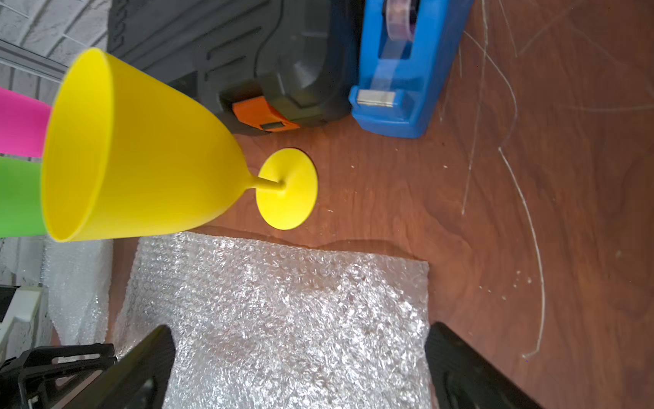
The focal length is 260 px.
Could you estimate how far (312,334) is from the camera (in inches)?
8.93

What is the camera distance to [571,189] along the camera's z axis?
155mm

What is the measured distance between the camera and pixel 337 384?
8.40 inches

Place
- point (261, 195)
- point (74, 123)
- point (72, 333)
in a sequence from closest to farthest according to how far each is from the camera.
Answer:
point (74, 123), point (261, 195), point (72, 333)

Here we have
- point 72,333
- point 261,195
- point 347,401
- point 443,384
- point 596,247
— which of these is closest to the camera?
point 443,384

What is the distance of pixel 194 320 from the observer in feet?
1.005

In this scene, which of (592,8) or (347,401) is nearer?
(592,8)

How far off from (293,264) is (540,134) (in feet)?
0.647

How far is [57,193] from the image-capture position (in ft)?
0.376

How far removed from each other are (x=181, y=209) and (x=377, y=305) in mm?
152

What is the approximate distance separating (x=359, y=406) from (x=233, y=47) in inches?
10.74

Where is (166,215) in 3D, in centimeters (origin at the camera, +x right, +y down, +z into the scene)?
(-7.7, 0.5, 11.7)

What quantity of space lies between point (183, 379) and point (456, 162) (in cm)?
37.2

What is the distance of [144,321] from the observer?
362 mm

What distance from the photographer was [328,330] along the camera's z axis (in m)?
0.220

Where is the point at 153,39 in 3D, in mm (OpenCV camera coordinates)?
(-187, -166, 254)

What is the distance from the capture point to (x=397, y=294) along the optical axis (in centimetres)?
19.6

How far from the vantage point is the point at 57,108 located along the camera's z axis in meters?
0.117

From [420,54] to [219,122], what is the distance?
0.420 ft

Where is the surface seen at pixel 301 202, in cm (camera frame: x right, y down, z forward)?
(-2.5, -0.2, 24.0)

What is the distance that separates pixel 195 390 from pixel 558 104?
1.351 ft

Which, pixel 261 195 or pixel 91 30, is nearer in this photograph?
pixel 261 195

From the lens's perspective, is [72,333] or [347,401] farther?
[72,333]
